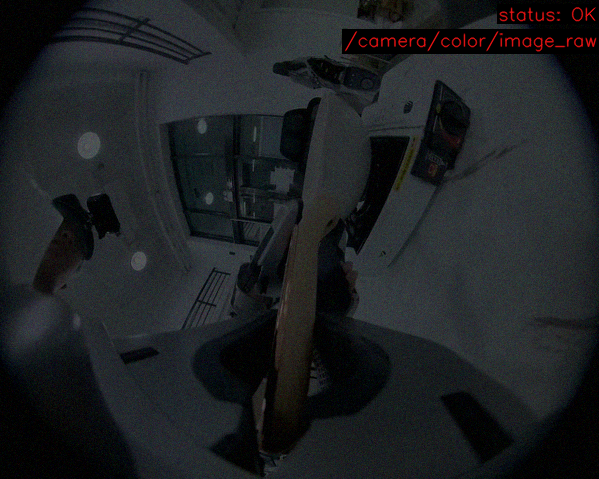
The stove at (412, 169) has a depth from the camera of 5 inches.
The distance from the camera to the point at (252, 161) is 111 inches.
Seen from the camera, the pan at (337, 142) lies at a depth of 6 inches.
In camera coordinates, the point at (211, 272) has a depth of 176 inches.
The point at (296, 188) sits 125 inches from the camera.
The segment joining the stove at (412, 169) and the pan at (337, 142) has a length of 4 inches.
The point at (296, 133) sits 31 inches from the camera.
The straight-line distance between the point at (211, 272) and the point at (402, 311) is 212 inches.
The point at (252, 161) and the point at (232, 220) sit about 68 inches from each other.
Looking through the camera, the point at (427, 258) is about 7 inches away.
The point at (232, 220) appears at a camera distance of 148 inches.
